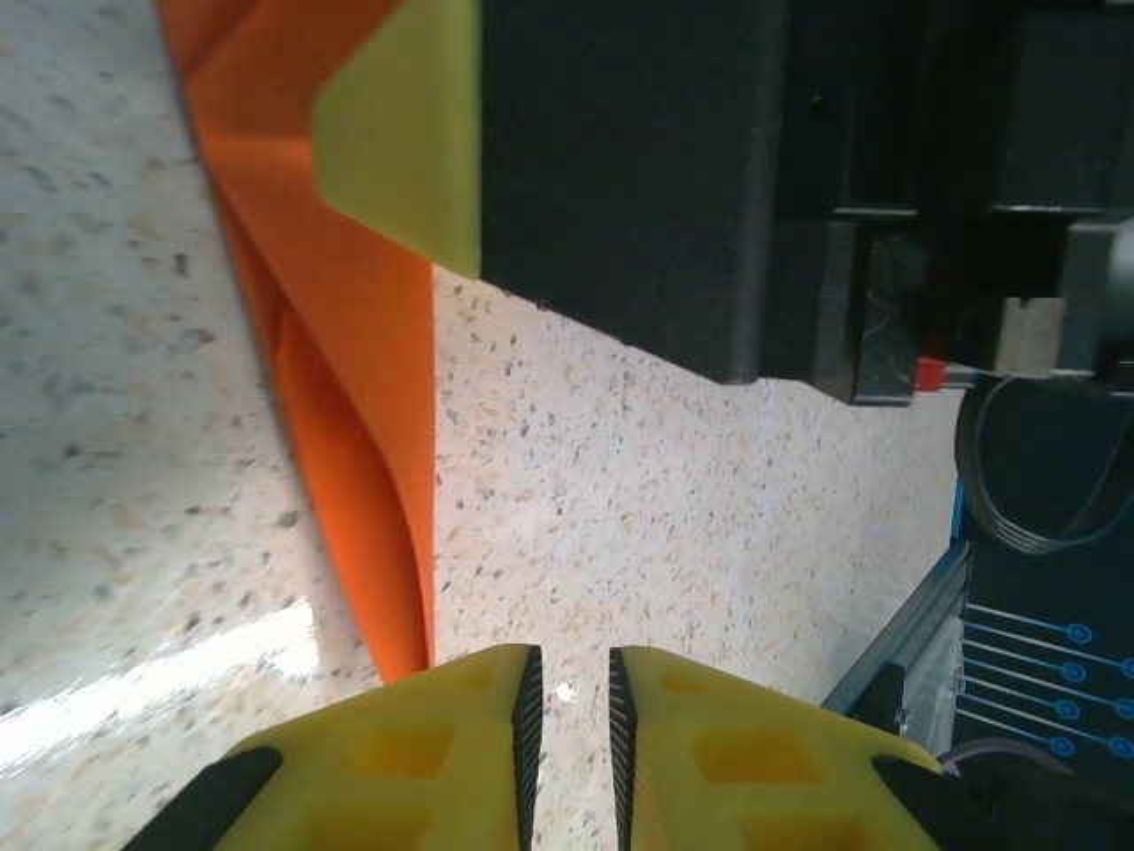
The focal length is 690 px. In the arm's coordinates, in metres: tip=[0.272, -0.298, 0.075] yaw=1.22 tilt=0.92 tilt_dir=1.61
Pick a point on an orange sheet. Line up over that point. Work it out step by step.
Orange sheet: at (341, 300)
Where the gripper would land: (322, 566)
Gap right in the picture ≈ 0.006 m
Gap up in the picture ≈ 0.051 m
Picture right, in the arm's axes = (cos(yaw), sin(yaw)) = (cos(1.22), sin(1.22)) = (0.344, 0.939)
Picture up, in the arm's axes = (-sin(yaw), cos(yaw)) = (-0.939, 0.344)
Move = gap right · picture right + gap up · picture up = 0.006 · (0.344, 0.939) + 0.051 · (-0.939, 0.344) = (-0.046, 0.023) m
Goal = tip + move = (0.272, -0.298) + (-0.046, 0.023) = (0.226, -0.275) m
Length of the move = √((-0.046)² + 0.023²) = 0.051 m
Lined up before the move (within 0.02 m)? 0.051 ≥ 0.02, so no
